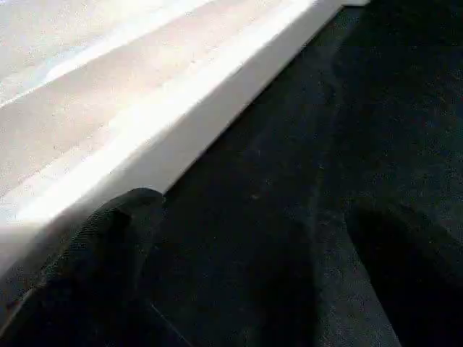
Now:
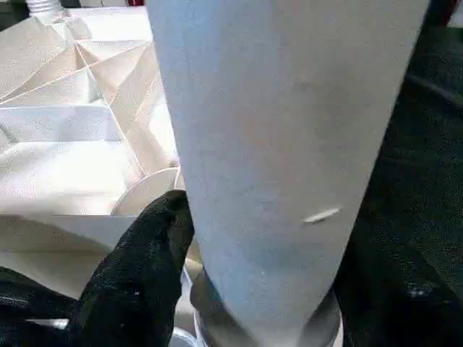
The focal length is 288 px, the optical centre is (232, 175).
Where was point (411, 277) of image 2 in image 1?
on the gripper
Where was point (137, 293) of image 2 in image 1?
moved
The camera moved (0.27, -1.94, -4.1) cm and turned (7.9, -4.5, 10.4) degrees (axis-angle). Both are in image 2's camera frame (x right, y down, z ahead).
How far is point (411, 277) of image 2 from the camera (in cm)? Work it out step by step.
Same point in image 1: it moves with the camera, so can't triangulate
Estimated depth ≈ 6.2 cm
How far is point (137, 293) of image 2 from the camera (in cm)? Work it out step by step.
Same point in image 1: it moved, so can't triangulate
Estimated depth ≈ 6.3 cm
